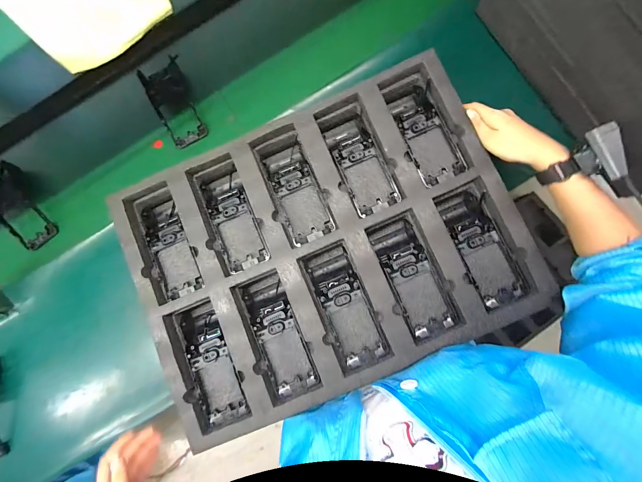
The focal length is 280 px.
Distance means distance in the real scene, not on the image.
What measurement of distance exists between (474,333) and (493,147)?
0.277 metres

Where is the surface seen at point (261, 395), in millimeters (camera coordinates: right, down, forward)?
(-89, 233, 417)

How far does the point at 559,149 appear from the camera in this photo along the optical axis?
374mm

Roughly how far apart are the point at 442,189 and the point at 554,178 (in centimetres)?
13.9

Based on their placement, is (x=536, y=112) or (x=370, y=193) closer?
(x=370, y=193)

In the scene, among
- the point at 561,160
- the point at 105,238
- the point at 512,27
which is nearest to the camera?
the point at 561,160

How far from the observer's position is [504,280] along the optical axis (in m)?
0.428

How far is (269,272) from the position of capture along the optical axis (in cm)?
43.8

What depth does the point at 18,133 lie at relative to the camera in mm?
607

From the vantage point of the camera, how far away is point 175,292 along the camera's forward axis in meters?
0.458

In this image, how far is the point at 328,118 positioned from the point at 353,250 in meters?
0.237

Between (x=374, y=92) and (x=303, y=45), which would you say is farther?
(x=303, y=45)

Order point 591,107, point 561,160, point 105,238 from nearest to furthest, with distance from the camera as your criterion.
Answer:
point 561,160, point 591,107, point 105,238

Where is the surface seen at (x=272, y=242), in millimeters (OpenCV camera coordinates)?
(-77, 3, 436)

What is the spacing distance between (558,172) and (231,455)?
154.2cm

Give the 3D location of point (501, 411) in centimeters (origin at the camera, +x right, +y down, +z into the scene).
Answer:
(15.6, 14.8, 23.9)

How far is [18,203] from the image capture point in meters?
0.556

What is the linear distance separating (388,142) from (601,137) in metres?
0.257

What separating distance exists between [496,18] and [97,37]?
0.614 m

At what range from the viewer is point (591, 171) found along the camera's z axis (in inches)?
13.67

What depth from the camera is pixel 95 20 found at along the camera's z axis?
264 mm

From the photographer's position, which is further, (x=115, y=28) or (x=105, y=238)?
(x=105, y=238)

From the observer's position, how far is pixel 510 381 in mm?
269
